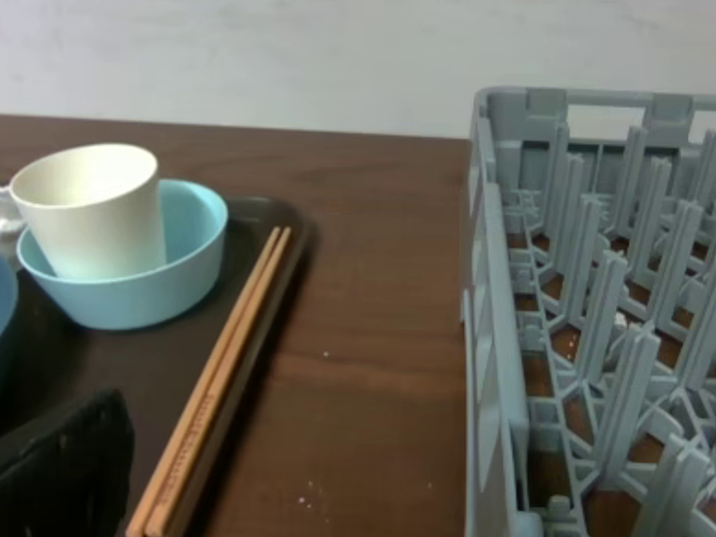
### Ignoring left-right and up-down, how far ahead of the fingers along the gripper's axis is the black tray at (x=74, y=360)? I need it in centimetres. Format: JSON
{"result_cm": 19.7}

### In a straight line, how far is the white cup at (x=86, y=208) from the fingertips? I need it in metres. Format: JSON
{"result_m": 0.279}

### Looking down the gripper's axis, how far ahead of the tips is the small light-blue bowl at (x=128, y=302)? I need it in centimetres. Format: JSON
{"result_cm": 21.8}

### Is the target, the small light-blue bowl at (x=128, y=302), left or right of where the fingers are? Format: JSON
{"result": "left"}

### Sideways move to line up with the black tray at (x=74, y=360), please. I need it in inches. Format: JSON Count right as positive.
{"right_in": -7.6}

